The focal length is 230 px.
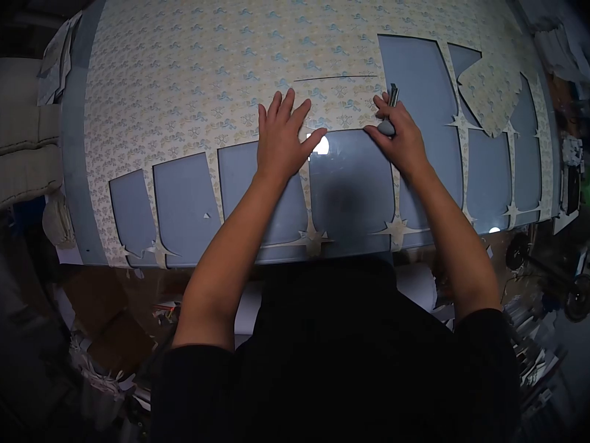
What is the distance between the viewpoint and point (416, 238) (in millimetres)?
449

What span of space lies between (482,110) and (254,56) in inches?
21.17

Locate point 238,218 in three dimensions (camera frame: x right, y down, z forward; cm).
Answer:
(-8.9, -0.5, 35.0)

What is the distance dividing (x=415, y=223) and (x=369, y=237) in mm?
110

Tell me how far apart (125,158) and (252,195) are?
395 millimetres

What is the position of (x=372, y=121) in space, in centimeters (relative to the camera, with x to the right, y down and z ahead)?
(15.2, -19.4, 39.3)

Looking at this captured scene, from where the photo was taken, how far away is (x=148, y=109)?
0.413 m

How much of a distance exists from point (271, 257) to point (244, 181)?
6.75 inches

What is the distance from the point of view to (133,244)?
50.9cm

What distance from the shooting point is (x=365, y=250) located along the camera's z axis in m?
0.465

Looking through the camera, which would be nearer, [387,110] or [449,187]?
[387,110]

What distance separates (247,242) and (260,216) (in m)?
0.049

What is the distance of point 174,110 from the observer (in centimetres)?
41.3

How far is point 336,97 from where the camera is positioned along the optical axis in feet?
1.271

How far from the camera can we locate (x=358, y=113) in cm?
39.1

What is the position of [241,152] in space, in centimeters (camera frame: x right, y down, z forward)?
(-11.1, -14.2, 44.3)

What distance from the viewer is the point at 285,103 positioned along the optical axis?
376 mm

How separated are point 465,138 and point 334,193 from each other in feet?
1.108

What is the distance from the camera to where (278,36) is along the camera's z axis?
35.4cm
